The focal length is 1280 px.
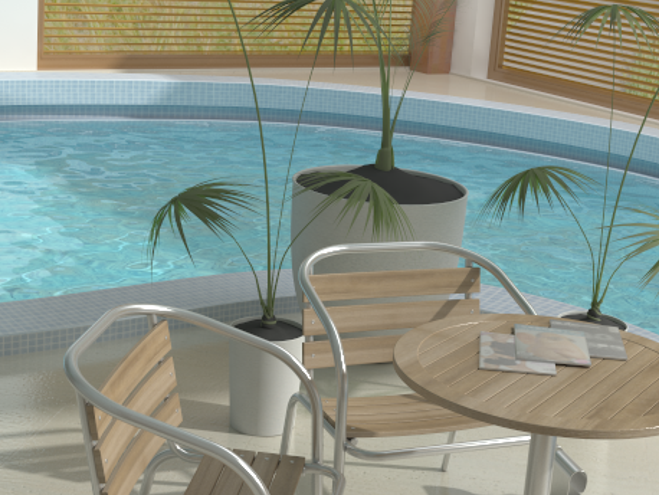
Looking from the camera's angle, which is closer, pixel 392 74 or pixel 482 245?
pixel 482 245

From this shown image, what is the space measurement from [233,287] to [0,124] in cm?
532

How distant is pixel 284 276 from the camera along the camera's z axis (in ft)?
18.0

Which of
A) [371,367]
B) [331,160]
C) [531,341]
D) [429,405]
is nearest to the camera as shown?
[531,341]

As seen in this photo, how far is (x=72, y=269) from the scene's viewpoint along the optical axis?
6.51 metres

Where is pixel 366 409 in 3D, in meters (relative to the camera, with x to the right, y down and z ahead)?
(0.10, 0.43, 3.40)

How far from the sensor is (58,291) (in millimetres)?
6157

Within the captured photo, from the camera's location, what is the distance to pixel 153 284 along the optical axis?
5.25m

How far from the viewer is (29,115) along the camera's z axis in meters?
10.3

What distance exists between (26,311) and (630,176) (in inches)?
246

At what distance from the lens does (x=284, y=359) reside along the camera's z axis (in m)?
3.02

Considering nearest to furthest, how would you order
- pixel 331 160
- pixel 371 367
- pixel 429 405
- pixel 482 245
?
pixel 429 405 < pixel 371 367 < pixel 482 245 < pixel 331 160

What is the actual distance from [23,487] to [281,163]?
5945 mm

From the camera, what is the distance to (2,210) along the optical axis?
752cm

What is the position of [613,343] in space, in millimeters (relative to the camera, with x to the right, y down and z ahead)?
(659, 222, 2929)

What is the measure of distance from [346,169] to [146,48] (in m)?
14.0

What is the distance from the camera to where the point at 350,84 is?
38.8 feet

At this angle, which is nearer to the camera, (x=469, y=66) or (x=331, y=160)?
(x=331, y=160)

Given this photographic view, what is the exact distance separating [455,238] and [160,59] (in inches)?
299

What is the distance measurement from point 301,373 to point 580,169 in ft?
24.2

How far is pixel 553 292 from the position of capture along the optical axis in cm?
670

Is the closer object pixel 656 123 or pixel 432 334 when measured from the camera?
pixel 432 334

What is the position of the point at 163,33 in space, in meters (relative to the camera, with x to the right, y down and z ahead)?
(-2.38, -3.08, 18.49)
